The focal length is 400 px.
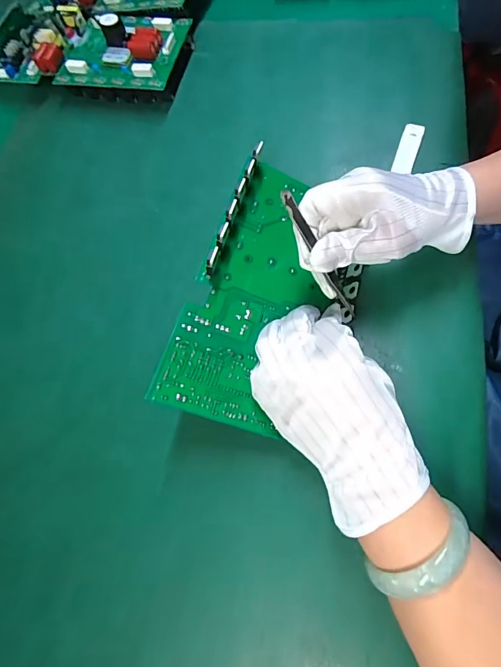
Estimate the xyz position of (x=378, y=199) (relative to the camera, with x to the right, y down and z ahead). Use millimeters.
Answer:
(87, -91, 252)

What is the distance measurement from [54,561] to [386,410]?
26.8cm

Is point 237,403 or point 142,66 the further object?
point 142,66

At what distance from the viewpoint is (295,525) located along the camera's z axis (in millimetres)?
318

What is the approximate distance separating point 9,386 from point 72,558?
15.0cm

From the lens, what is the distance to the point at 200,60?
19.74 inches

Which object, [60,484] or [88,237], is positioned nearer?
[60,484]

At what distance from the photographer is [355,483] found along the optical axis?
246 millimetres

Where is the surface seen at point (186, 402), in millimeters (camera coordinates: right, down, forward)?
(-39, 45, 286)

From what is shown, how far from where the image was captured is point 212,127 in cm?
45.8

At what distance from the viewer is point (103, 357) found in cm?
38.1

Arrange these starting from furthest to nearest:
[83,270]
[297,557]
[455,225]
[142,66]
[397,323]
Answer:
[142,66] → [83,270] → [397,323] → [297,557] → [455,225]

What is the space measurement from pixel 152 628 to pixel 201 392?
6.56 inches

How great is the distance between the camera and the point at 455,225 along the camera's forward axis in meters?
0.274

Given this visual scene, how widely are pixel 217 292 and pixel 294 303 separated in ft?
0.207

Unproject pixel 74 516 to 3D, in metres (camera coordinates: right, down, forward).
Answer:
(-0.127, 0.135, 0.340)

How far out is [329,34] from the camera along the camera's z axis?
479mm

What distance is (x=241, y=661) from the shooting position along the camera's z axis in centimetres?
28.6

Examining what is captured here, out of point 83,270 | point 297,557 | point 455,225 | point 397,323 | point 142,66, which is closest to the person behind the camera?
point 455,225

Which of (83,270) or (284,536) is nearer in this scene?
(284,536)

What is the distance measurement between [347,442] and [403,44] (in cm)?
49.4

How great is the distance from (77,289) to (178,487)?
0.203 metres

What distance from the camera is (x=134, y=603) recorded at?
31.6cm
